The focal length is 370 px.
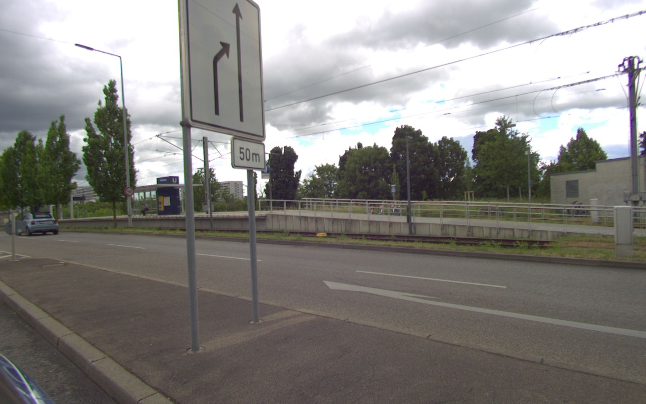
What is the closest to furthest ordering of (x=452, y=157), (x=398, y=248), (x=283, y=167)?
(x=398, y=248), (x=452, y=157), (x=283, y=167)

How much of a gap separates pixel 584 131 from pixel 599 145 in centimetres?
231

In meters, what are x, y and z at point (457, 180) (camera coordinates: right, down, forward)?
(16.39, -2.58, 45.04)

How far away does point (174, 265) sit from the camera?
9.59 meters

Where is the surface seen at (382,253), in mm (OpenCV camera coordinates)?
(1768, 1507, 11017)

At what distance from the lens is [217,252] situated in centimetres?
1208

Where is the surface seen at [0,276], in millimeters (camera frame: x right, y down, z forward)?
(-6751, 1513, 7571)

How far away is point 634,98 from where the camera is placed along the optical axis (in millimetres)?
19153

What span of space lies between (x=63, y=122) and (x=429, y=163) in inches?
1508

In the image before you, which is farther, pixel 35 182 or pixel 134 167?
pixel 35 182

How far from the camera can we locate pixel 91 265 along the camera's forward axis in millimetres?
9902

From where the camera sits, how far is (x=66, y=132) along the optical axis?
108 feet

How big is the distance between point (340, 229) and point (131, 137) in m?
17.6

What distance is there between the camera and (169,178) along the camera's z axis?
3400 cm

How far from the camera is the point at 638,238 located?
8.65 meters

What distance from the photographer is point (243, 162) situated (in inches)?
159

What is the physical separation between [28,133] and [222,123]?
47.1m

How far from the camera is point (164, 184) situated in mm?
34490

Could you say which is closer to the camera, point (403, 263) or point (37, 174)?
point (403, 263)

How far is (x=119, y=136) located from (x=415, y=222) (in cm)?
2111

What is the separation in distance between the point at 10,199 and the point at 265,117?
151 ft

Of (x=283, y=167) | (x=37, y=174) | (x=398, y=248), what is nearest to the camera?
(x=398, y=248)
